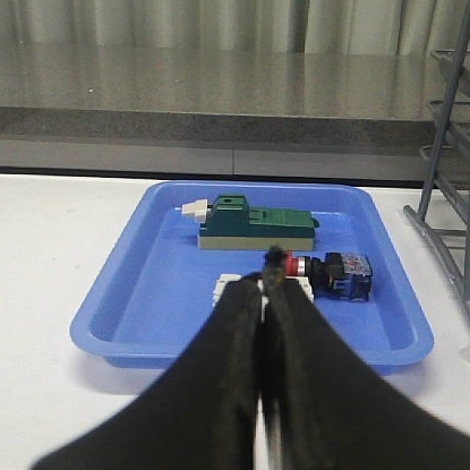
<question>To look directly at the blue tray near x=125, y=302, should a person sharing the camera's viewpoint turn right or left?</question>
<answer>left</answer>
<question>Dragging the blue tray near x=125, y=302 to the right in the image: toward the centre or away from the centre?</question>
<answer>toward the centre</answer>
